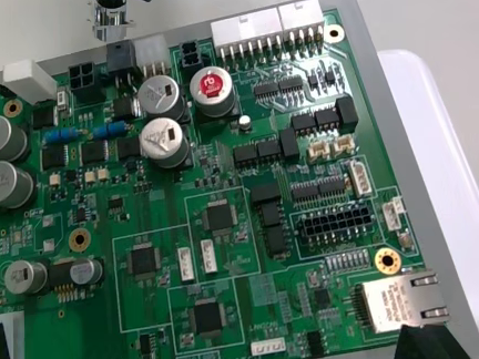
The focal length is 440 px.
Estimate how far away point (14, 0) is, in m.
0.440
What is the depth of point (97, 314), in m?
0.170
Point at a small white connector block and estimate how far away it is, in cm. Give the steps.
Location: (27, 79)
Opposite edges: (9, 64), (50, 99)
Span in the image = √((50 − 9)² + (99 − 64)²) = 54 px
Real span ≈ 2.5 cm
Depth = focal length × real span / span in the image = 440 × 2.5 / 54 = 20.4 cm
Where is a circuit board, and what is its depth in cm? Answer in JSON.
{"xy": [278, 222], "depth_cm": 16.7}
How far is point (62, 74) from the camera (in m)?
0.212
